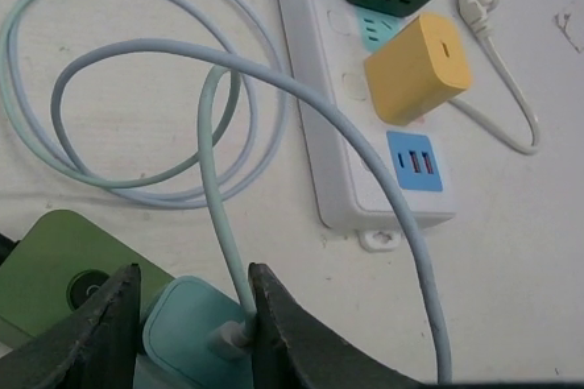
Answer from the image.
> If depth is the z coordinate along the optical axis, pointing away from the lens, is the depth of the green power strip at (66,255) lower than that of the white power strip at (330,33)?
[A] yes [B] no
A
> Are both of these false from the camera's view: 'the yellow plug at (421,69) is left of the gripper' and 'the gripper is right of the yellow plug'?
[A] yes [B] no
A
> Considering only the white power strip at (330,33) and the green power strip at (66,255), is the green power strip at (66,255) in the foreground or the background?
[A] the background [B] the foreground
B
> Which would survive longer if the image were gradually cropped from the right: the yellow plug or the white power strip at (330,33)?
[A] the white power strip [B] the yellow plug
A
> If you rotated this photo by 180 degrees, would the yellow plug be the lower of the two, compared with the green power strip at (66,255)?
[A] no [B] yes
B
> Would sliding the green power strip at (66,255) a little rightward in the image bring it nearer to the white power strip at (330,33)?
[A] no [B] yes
B
